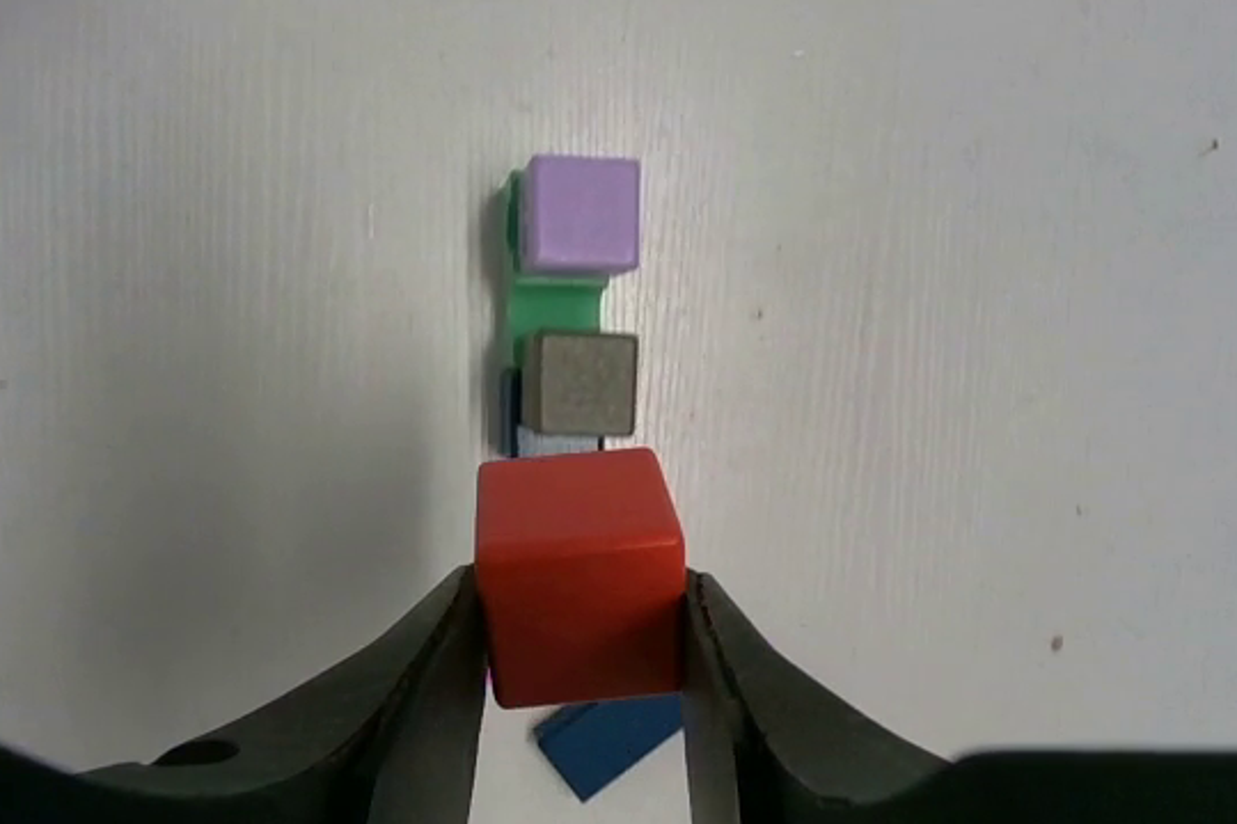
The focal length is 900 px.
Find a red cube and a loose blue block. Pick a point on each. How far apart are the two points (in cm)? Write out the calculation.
Red cube: pixel (580, 561), depth ~ 12.7 cm
Loose blue block: pixel (608, 745), depth ~ 31.4 cm
Difference in the image plane ~ 7.8 cm
Depth difference = 31.4 - 12.7 = 18.7 cm
Total distance = sqrt(difference in the image plane**2 + depth difference**2) = sqrt(7.8**2 + 18.7**2) = 20.3 cm
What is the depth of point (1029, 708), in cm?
36.9
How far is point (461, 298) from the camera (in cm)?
29.5
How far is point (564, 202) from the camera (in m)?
0.239
